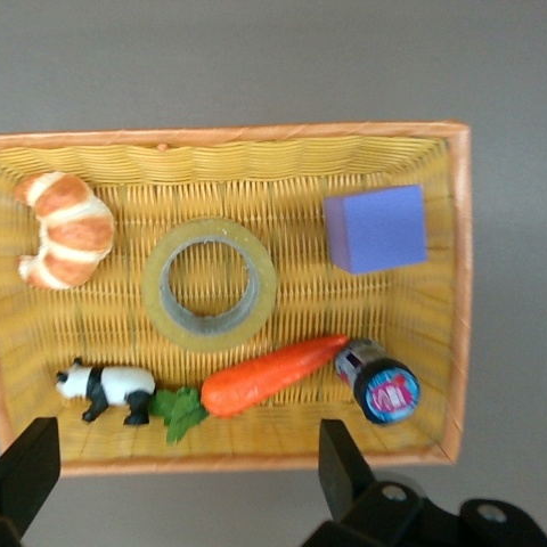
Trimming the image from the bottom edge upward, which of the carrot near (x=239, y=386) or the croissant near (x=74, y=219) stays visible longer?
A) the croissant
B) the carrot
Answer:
A)
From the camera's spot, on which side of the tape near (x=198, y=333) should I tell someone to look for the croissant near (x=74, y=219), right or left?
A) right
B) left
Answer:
B)
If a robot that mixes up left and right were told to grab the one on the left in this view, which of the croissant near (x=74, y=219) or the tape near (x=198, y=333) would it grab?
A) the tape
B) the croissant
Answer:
A)
